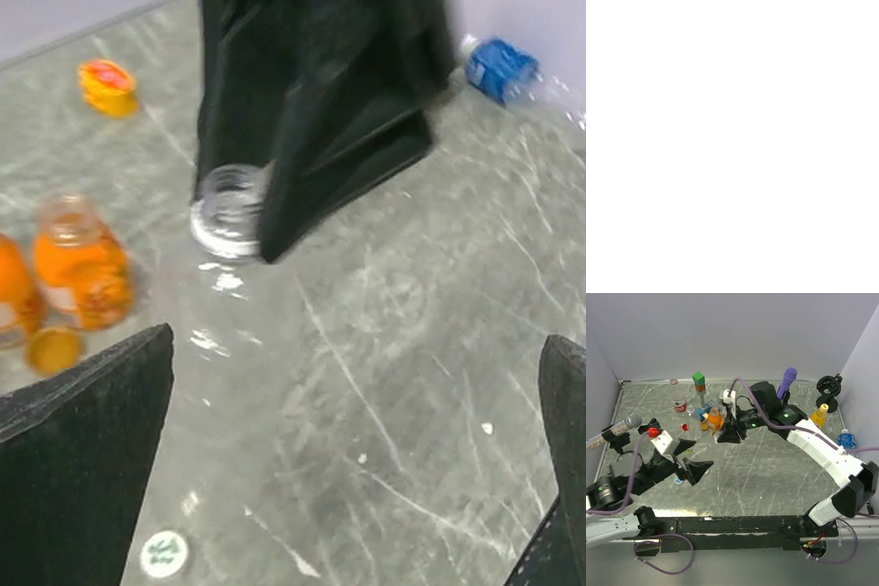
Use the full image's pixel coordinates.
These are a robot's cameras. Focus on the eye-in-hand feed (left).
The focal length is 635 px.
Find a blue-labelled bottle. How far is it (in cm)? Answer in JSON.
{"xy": [502, 67], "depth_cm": 76.1}
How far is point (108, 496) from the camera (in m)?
0.114
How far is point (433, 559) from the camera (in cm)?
44.6
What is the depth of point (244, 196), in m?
0.235
